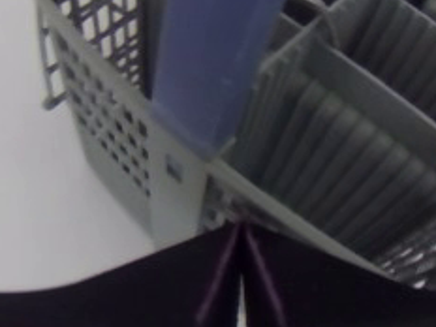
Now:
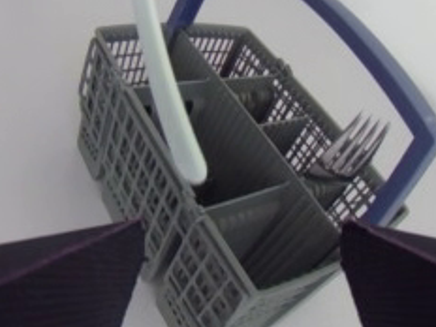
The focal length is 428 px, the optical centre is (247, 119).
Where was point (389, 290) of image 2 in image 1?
on the gripper
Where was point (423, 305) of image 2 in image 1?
on the gripper
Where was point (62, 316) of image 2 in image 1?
on the gripper
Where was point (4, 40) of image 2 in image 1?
out of view
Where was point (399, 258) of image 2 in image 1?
on the gripper
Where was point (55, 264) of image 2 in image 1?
on the gripper
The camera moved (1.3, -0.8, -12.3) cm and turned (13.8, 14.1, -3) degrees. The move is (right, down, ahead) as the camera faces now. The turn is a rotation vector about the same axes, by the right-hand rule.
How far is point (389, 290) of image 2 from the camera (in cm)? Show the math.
Match in image 1: it moves with the camera, so can't triangulate
Estimated depth ≈ 8.1 cm
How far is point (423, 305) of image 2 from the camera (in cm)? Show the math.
Match in image 1: it moves with the camera, so can't triangulate
Estimated depth ≈ 6.8 cm
